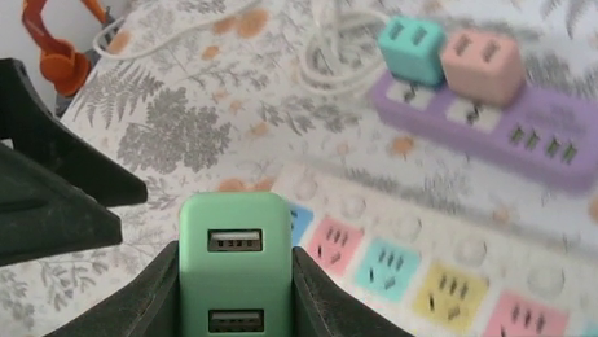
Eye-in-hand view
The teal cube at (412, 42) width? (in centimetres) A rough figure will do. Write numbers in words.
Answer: four centimetres
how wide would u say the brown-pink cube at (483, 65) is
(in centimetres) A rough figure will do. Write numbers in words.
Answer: five centimetres
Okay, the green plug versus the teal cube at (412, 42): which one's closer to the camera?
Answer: the green plug
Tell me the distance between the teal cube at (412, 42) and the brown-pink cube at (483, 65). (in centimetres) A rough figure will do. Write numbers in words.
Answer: five centimetres
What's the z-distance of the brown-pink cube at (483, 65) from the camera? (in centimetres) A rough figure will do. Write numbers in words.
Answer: thirty centimetres
